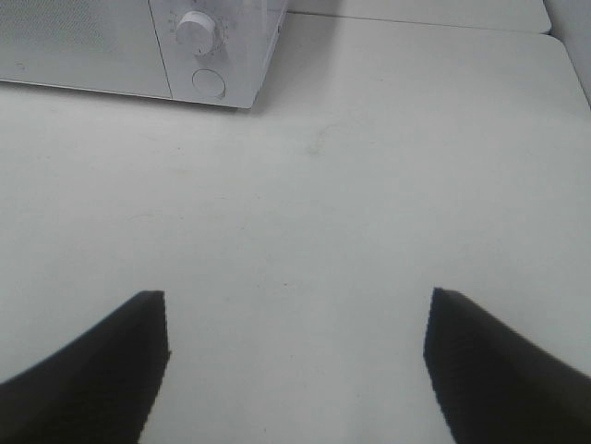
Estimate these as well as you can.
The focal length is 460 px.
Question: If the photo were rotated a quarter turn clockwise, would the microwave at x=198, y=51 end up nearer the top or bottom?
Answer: top

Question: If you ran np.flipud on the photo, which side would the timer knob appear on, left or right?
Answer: left

